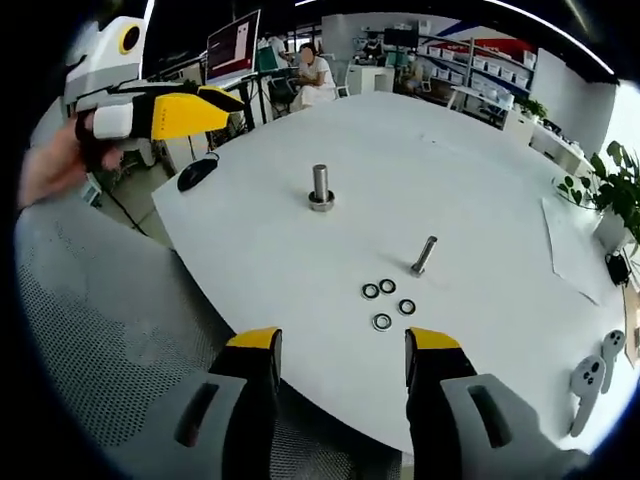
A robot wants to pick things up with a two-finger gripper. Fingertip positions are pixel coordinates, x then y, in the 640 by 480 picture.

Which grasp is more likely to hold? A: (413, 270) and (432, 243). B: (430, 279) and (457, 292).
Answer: A

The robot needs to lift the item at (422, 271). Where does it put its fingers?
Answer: [[419, 247], [429, 266]]

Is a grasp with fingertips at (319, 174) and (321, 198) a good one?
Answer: Yes

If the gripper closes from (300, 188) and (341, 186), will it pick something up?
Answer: Yes

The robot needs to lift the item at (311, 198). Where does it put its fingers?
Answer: [[300, 183], [343, 189]]

